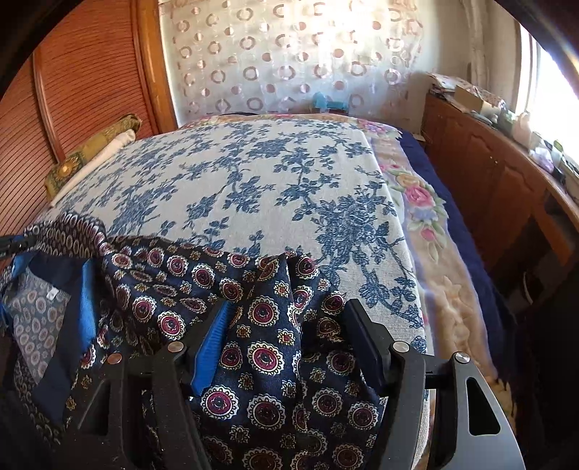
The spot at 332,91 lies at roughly 159.5 cm from the camera.
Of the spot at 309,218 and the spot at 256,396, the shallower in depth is the spot at 256,396.
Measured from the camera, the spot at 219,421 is 6.7 cm away.
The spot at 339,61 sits 138.7 cm from the camera.
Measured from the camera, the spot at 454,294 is 40.7 cm away.
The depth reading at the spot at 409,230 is 55.3 cm.
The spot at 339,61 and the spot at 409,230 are 169.5 cm apart.
